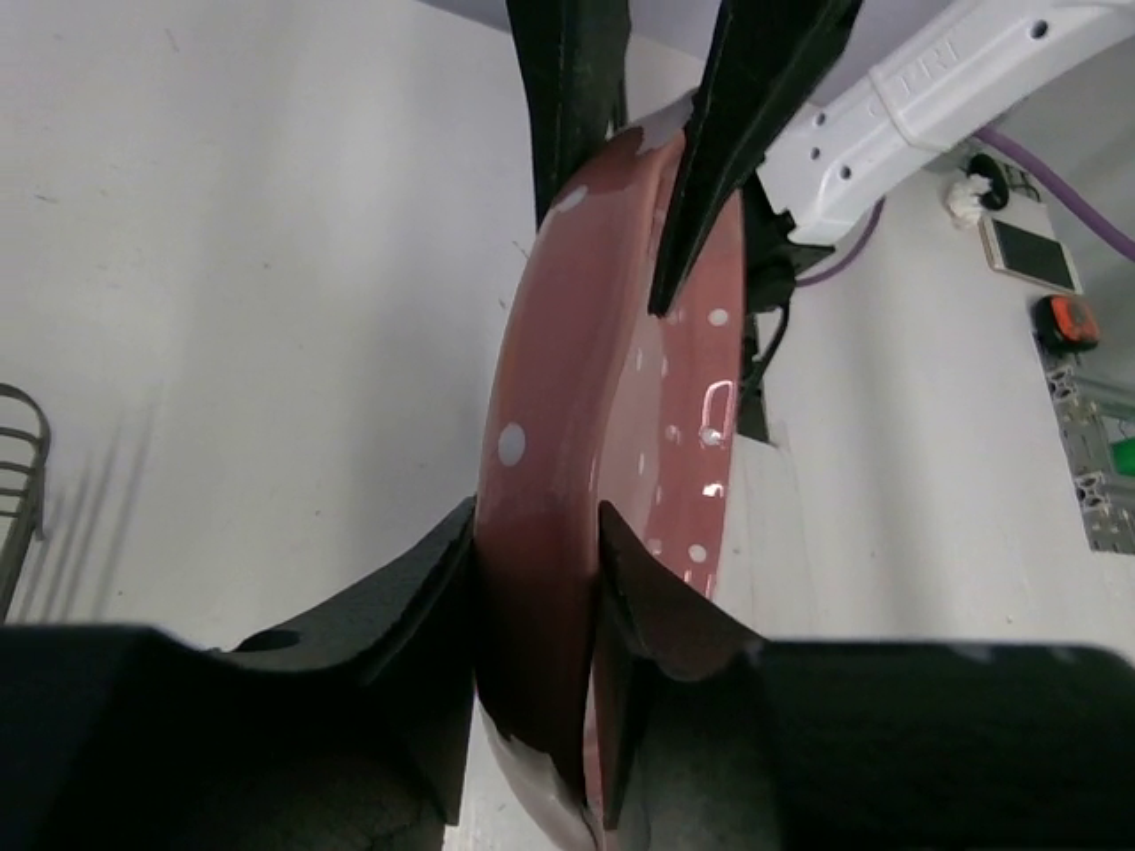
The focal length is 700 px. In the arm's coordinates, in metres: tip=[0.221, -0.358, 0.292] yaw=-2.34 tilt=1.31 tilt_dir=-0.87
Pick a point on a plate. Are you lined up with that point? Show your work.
Plate: pixel (584, 355)
Spot straight below the gripper: (537, 512)
Error right in the image ≈ -0.007 m, ignoring height (the point only appears right of the landing spot because of the viewpoint)
Error up in the image ≈ 0.013 m
Image right, in the arm's axes = (cos(yaw), sin(yaw)) = (cos(-2.34), sin(-2.34)) = (-0.696, -0.718)
Image up, in the arm's axes = (-sin(yaw), cos(yaw)) = (0.718, -0.696)
Move = error right * image right + error up * image up = -0.007 * (-0.696, -0.718) + 0.013 * (0.718, -0.696) = (0.014, -0.004) m
Target = tip + move = (0.221, -0.358) + (0.014, -0.004) = (0.235, -0.362) m
Distance to move = sqrt(0.014^2 + (-0.004)^2) = 0.015 m
Lined up (within 0.02 m)? 0.015 < 0.02, so yes
